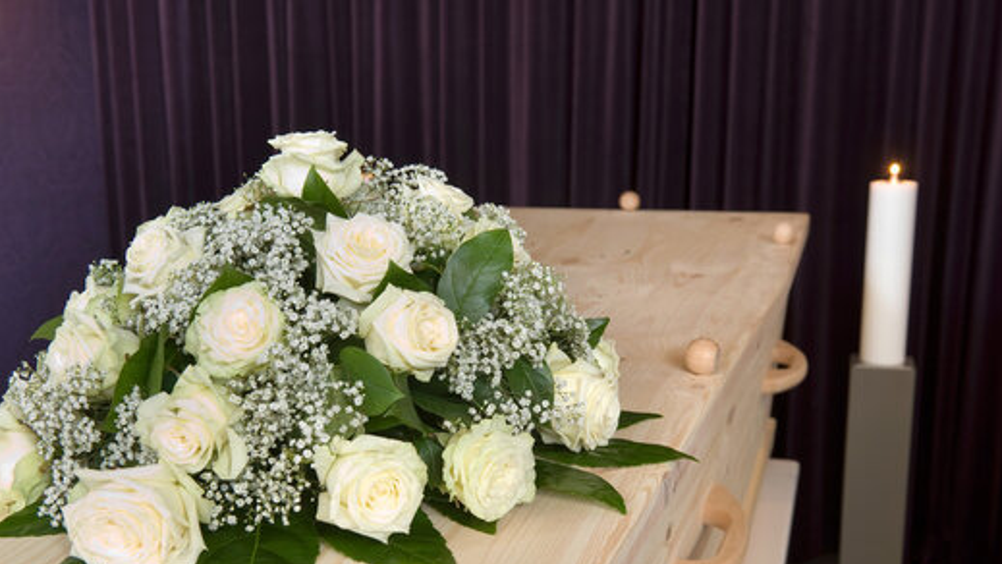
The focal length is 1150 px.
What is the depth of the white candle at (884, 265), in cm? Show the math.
Opposite edges: (895, 163), (882, 367)
True span ~ 29.4 cm
Span in the image = sqrt((895 - 882)**2 + (367 - 163)**2) = 204 px
Depth = focal length * true span / span in the image = 1150 * 29.4 / 204 = 165.7 cm
